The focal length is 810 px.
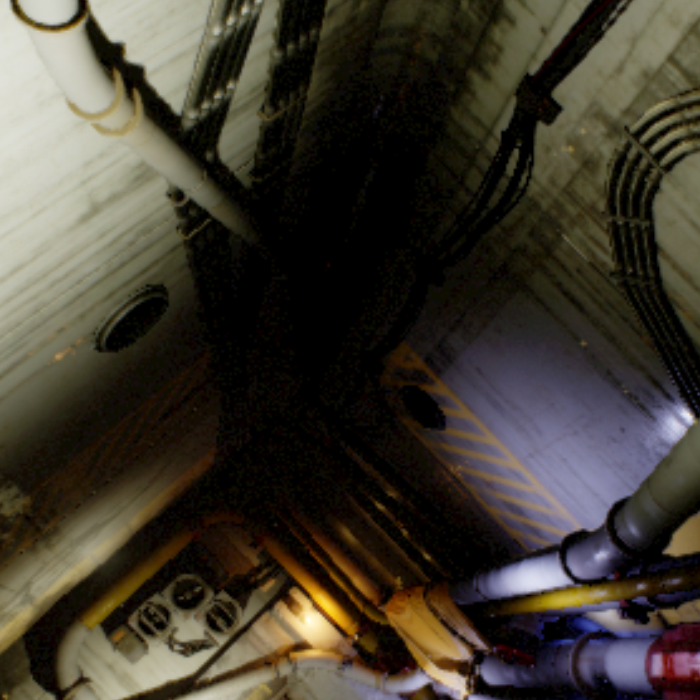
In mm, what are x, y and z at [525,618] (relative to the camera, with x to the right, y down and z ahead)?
(2695, 4166, 11852)

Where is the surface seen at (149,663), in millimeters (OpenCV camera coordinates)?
(-4154, 6609, 16271)

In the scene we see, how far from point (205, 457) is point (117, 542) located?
2489 mm

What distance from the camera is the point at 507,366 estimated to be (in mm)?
9505

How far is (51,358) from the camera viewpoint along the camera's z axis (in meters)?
7.05

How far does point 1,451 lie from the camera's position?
7778 millimetres

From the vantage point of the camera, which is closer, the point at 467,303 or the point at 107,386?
the point at 107,386

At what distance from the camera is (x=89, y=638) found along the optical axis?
16.2 metres

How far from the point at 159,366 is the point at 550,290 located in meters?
4.48

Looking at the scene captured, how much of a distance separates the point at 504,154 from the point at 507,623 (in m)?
7.63

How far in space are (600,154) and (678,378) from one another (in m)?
2.23

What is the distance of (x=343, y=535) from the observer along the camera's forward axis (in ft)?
56.0

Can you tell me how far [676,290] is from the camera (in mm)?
6801

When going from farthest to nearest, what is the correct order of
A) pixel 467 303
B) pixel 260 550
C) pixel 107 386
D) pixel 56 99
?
pixel 260 550 → pixel 467 303 → pixel 107 386 → pixel 56 99

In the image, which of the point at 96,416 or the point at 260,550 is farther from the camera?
the point at 260,550

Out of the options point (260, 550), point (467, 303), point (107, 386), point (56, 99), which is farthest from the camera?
point (260, 550)

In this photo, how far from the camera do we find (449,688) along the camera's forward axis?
49.9 ft

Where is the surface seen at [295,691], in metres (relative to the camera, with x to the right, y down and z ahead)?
(-1.16, 7.48, 16.77)

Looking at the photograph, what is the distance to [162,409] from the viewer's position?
10.9 meters

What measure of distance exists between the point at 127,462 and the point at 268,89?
706cm

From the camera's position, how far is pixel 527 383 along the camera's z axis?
9416 millimetres

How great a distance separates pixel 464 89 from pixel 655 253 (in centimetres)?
218
